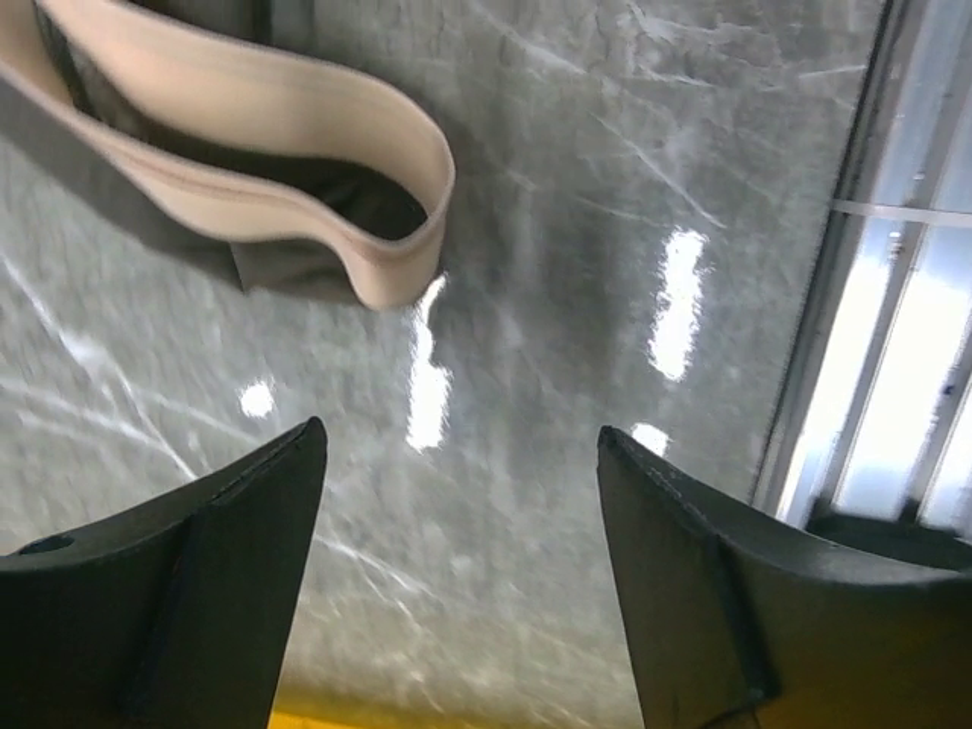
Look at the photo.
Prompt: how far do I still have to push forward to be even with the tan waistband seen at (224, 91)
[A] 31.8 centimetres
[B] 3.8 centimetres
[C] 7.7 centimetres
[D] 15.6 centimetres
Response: [C]

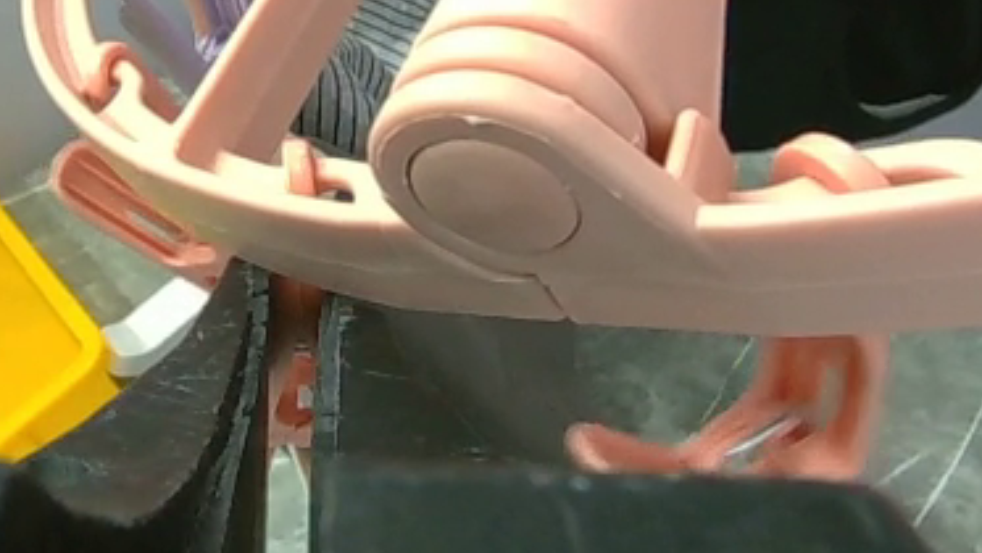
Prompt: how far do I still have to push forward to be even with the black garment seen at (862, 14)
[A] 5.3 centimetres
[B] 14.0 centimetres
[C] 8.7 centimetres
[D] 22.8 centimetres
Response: [D]

